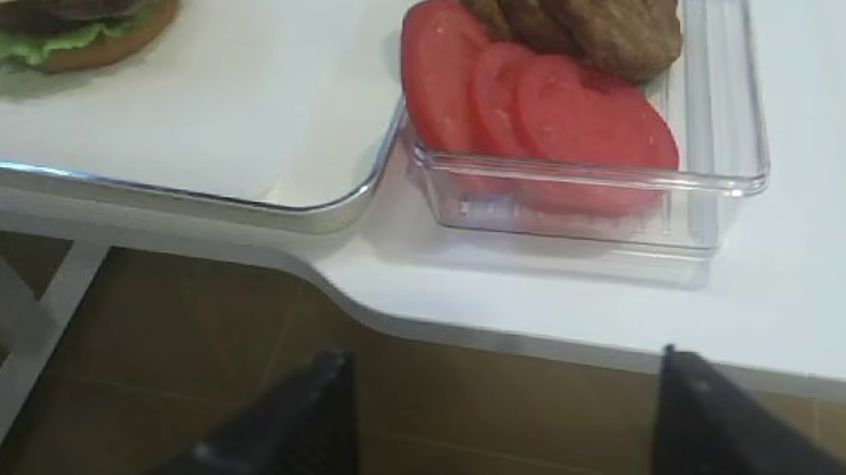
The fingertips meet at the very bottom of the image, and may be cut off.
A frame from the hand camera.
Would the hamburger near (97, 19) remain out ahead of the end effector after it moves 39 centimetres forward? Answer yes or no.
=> No.
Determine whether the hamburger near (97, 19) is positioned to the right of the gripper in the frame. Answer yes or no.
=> No.
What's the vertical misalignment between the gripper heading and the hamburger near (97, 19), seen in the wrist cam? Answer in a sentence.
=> Seen from the wrist camera, the hamburger near (97, 19) sits off the gripper axis vertically, at 4.1 centimetres up.
